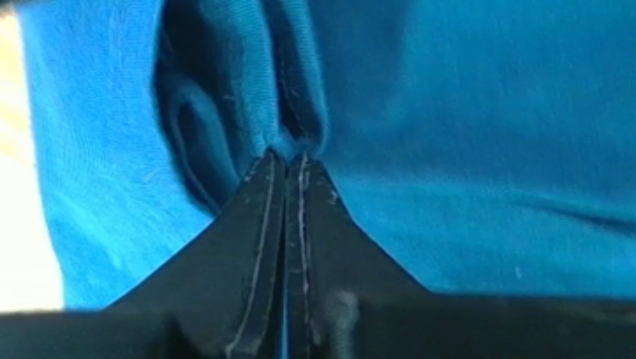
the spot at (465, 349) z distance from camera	34 millimeters
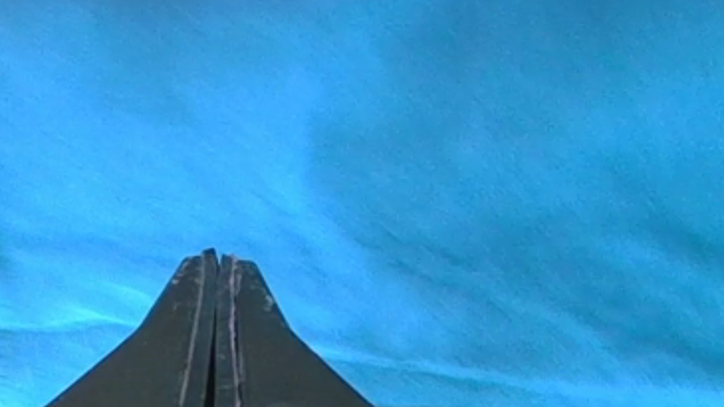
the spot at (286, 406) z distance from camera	82 millimeters
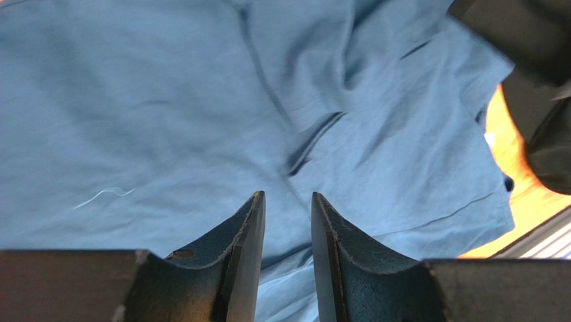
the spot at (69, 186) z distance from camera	174 millimeters
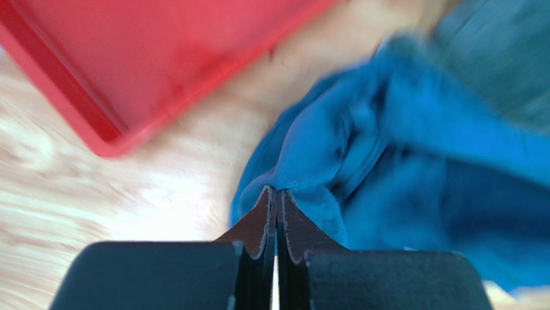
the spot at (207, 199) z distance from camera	347 millimeters
